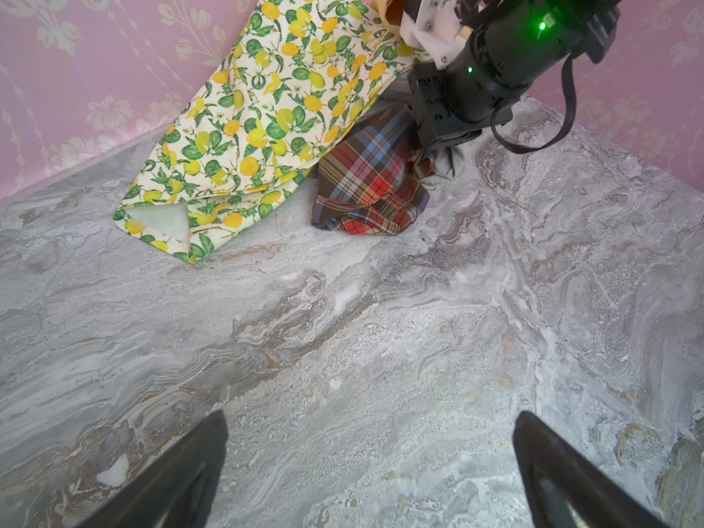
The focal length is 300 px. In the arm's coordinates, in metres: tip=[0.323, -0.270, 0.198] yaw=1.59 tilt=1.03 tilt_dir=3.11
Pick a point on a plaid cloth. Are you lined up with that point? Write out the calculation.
Plaid cloth: pixel (369, 183)
Where the gripper would land if lowered straight down: (346, 448)
Error right in the image ≈ 0.015 m
Error up in the image ≈ 0.245 m
Image right, in the arm's axes = (cos(yaw), sin(yaw)) = (cos(1.59), sin(1.59)) = (-0.019, 1.000)
Image up, in the arm's axes = (-sin(yaw), cos(yaw)) = (-1.000, -0.019)
Move = error right * image right + error up * image up = 0.015 * (-0.019, 1.000) + 0.245 * (-1.000, -0.019) = (-0.245, 0.010) m
Target = tip + move = (0.323, -0.270) + (-0.245, 0.010) = (0.078, -0.260) m
Length of the move = sqrt((-0.245)^2 + 0.010^2) = 0.245 m
Lined up (within 0.02 m)? 0.245 >= 0.02, so no
